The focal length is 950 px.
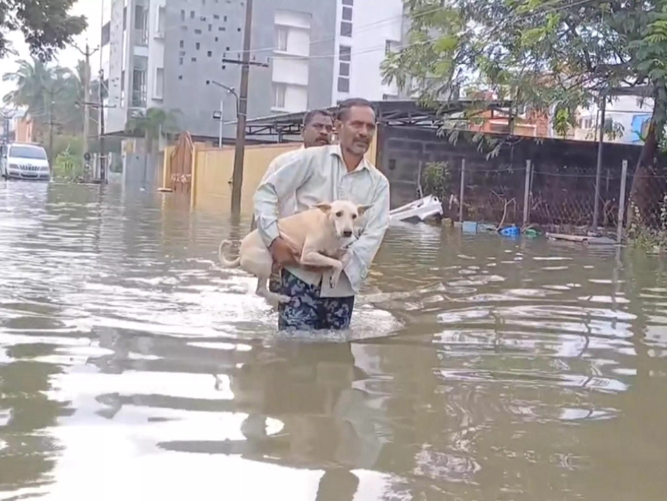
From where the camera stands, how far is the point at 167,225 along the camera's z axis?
1579 cm

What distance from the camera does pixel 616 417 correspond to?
405 cm

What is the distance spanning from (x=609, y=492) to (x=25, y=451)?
1993mm

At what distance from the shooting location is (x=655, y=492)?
10.2 feet

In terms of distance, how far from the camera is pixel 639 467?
3348 millimetres

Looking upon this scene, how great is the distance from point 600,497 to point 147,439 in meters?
1.62

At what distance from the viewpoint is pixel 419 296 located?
7.97 metres

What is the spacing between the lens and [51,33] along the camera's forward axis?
64.6ft

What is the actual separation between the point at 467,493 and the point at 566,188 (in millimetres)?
17717

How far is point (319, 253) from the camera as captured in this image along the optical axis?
525 cm

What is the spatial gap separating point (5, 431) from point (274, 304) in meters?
3.02

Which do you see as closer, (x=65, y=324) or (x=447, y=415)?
(x=447, y=415)

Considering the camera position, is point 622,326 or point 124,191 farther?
point 124,191

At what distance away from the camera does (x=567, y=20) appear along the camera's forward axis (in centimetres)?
1544

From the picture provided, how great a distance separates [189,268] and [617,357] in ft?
16.4

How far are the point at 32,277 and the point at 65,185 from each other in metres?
31.7

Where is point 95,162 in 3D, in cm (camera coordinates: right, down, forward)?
(-1368, -505, 5506)

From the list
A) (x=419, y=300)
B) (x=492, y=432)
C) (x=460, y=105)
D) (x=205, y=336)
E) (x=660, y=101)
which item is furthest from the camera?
(x=460, y=105)

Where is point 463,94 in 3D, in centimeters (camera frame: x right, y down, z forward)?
(258, -308, 1866)

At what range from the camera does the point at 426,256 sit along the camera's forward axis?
11883 mm

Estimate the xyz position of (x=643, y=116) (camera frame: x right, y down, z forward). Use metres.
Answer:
(8.41, -3.61, 25.40)

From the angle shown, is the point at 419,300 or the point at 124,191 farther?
the point at 124,191

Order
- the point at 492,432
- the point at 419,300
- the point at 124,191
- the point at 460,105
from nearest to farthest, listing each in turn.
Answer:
the point at 492,432, the point at 419,300, the point at 460,105, the point at 124,191
